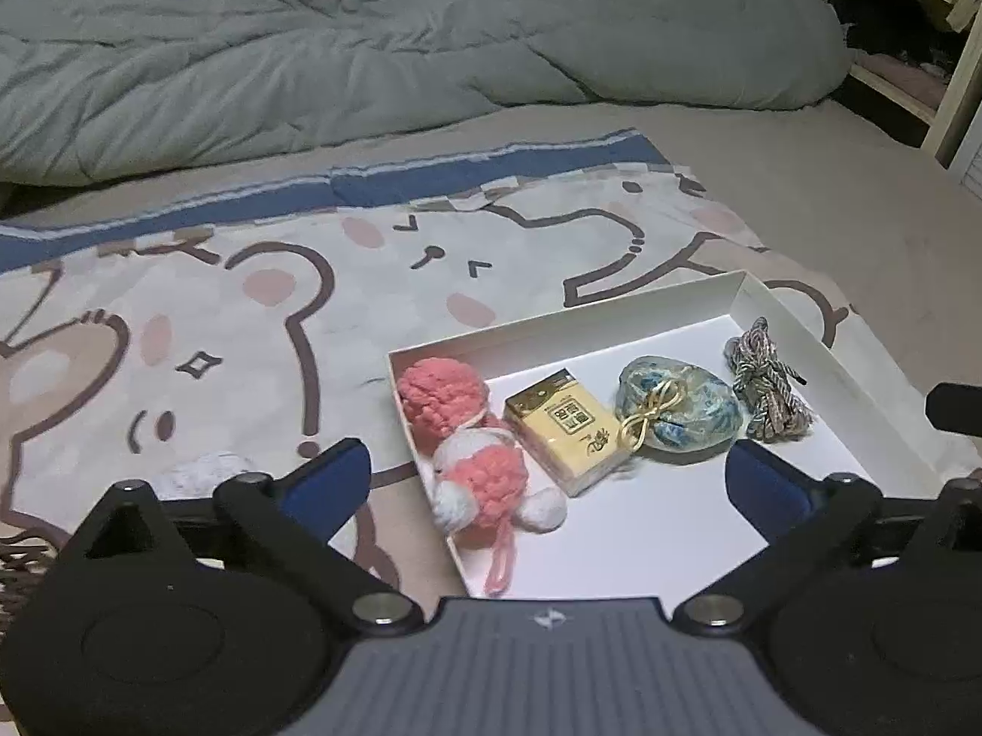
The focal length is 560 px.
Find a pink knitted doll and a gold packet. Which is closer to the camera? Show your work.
Pink knitted doll: pixel (480, 469), depth ~ 28.8 cm
Gold packet: pixel (568, 431), depth ~ 34.4 cm
Comparison: 28.8 < 34.4
Answer: pink knitted doll
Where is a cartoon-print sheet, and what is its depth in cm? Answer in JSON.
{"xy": [95, 368], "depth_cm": 32.2}
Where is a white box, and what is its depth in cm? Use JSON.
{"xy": [660, 530], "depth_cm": 33.0}
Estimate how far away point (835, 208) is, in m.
0.715
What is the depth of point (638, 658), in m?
0.052
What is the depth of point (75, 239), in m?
0.397
